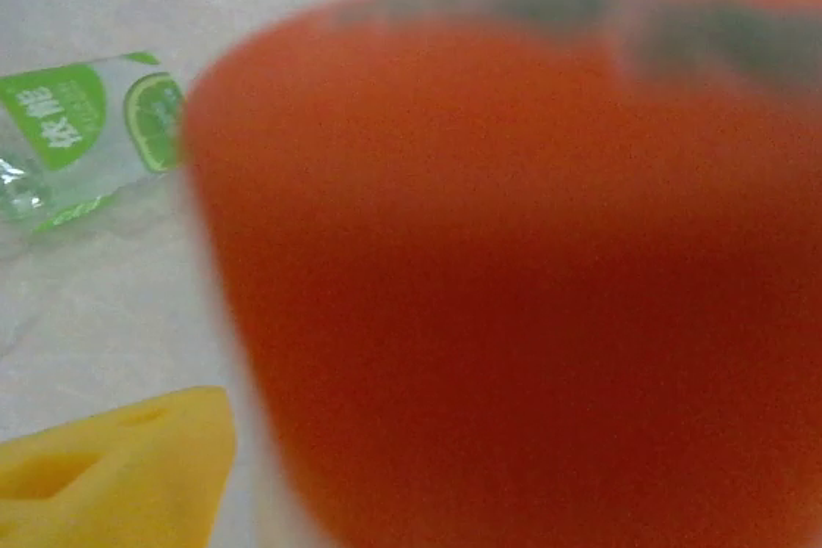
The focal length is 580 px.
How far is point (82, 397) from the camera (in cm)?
24.6
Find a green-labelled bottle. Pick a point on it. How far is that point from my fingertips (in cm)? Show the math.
Where the fingertips would meet: pixel (466, 417), depth ≈ 9.3 cm
Green-labelled bottle: pixel (88, 131), depth ≈ 23.3 cm
Ahead = object depth − fingertip depth = 23.3 − 9.3 = 14.0 cm
Right of the fingertips ≈ -15.3 cm
Down from the fingertips ≈ -6.3 cm
Total distance = √(ahead² + right² + down²) = √(14.0² + (-15.3)² + (-6.3)²) = 21.7 cm
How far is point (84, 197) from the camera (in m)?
0.23
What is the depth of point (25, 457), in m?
0.07
